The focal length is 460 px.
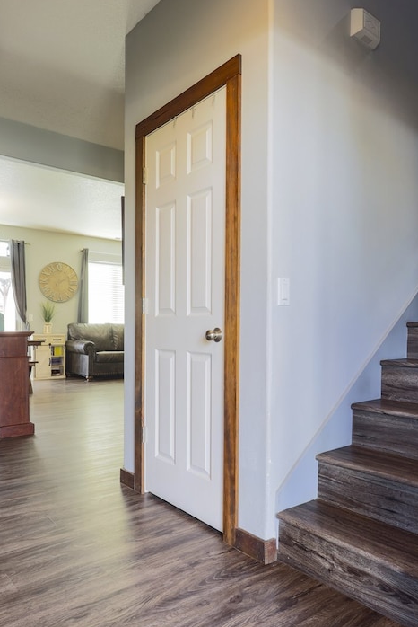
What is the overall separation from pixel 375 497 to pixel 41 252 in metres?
8.38

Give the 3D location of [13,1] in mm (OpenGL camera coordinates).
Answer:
(-1096, 1750, -2641)

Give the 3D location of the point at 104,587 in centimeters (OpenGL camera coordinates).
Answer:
(-40, -104, -171)

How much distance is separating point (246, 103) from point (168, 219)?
0.76 metres

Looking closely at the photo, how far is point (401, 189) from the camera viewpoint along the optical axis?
2.54 m

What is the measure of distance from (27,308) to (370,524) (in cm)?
814

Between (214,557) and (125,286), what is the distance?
1687mm

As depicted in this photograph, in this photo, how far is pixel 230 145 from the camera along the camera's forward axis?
2085 mm

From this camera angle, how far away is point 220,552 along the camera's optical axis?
6.41 ft

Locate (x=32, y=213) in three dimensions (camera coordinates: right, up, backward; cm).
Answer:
(-292, 165, -765)

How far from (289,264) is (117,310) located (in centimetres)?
838

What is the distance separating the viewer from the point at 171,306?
97.9 inches

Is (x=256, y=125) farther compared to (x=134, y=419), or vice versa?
(x=134, y=419)

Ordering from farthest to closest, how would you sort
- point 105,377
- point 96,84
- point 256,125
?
point 105,377 → point 96,84 → point 256,125

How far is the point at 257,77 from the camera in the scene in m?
1.95

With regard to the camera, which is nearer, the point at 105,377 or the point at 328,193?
the point at 328,193

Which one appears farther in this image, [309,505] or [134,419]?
[134,419]

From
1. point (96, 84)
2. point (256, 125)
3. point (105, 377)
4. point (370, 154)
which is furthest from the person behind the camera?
point (105, 377)

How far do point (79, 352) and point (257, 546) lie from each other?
705cm

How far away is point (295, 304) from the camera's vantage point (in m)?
1.98

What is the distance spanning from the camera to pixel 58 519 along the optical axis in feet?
7.64

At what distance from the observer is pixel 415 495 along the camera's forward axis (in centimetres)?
170

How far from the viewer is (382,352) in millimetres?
2417
